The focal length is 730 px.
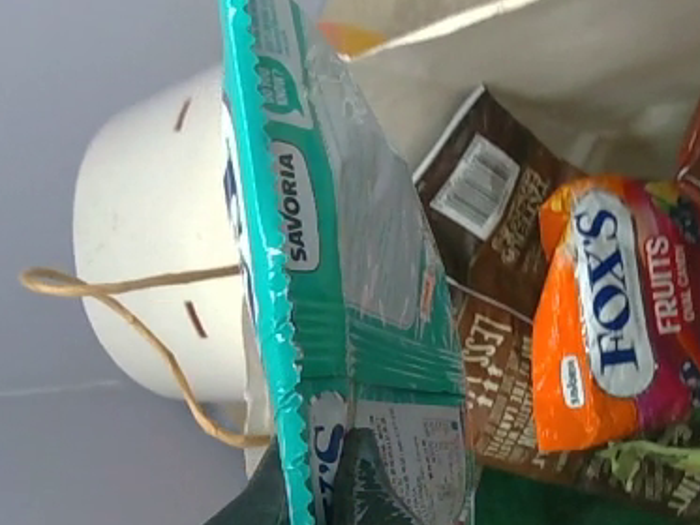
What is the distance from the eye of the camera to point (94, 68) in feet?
1.943

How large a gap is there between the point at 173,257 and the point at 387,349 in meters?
0.265

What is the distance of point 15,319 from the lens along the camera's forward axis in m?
0.665

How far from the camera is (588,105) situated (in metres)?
0.383

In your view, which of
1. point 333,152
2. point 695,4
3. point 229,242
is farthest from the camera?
point 229,242

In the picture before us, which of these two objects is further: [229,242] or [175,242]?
[175,242]

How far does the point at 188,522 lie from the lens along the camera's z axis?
2.103 ft

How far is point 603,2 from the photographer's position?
0.246 m

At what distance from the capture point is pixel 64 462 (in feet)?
2.111

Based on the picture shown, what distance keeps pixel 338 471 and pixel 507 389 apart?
24.2 cm

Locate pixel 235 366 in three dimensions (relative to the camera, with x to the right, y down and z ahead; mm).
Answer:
(-64, 59, 409)

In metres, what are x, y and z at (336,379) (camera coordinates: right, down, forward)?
(-0.002, 0.021, 0.129)

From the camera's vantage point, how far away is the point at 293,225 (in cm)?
12.0

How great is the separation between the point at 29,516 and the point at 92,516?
5.0 cm

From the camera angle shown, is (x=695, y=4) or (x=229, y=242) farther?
(x=229, y=242)

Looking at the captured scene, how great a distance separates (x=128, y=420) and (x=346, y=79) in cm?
64.8

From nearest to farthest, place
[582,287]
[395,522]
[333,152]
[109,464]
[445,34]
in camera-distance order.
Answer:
[395,522]
[333,152]
[445,34]
[582,287]
[109,464]

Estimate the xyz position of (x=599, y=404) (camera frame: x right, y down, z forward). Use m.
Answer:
(0.110, 0.062, 0.315)

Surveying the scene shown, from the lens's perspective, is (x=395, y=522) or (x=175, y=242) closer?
(x=395, y=522)

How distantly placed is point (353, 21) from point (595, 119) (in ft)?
1.008

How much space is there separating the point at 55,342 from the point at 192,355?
34.2 cm

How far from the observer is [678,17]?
256mm

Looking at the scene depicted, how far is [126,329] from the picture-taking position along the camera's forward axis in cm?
45.2
